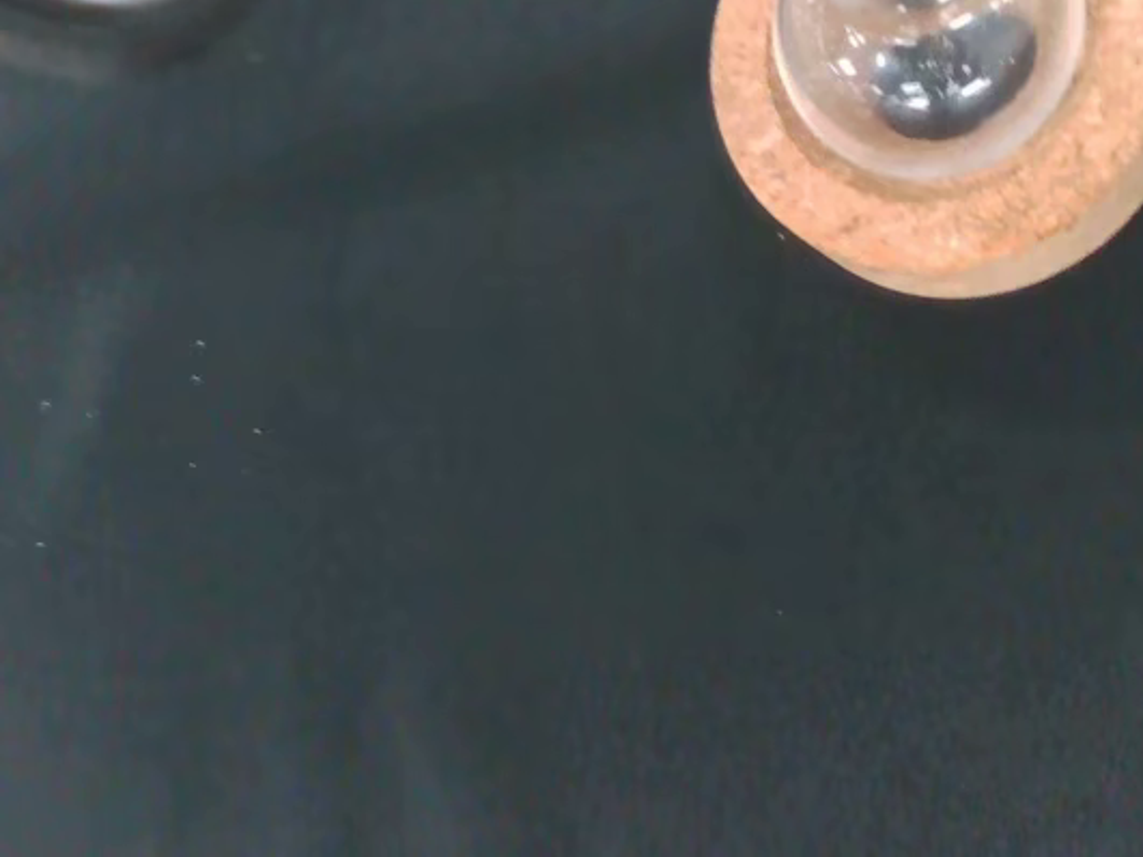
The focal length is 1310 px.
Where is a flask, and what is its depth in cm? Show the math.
Position in the image: (918, 26)
Opposite edges: (778, 4), (1083, 4)
Span in pixels = 1083 - 778 = 305 px
Physical span ≈ 4.9 cm
Distance from the camera = focal length · physical span / span in pixels = 1310 · 4.9 / 305 = 21.0 cm
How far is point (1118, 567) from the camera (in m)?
0.225
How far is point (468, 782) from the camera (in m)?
0.264
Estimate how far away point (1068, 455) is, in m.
0.231
